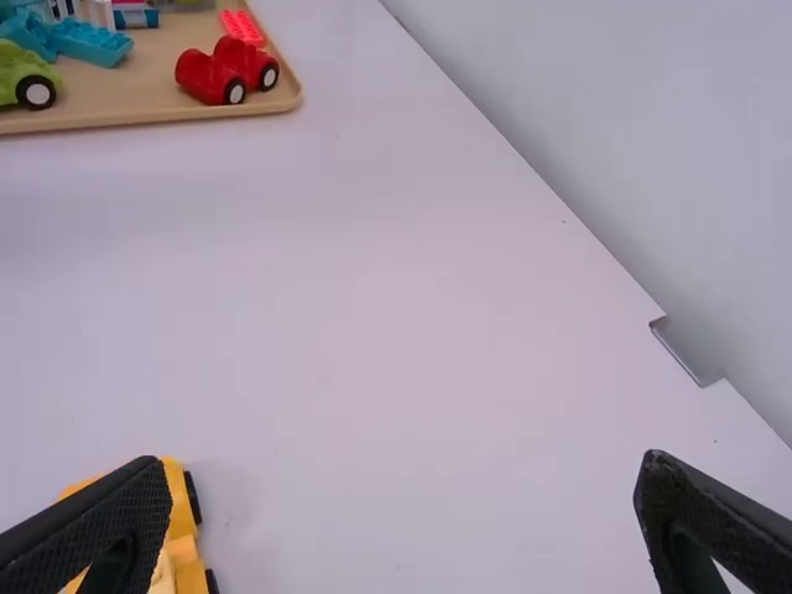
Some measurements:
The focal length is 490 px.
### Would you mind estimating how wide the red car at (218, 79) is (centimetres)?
Looks like 9.0 cm.

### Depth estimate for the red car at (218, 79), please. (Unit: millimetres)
Close to 437 mm.

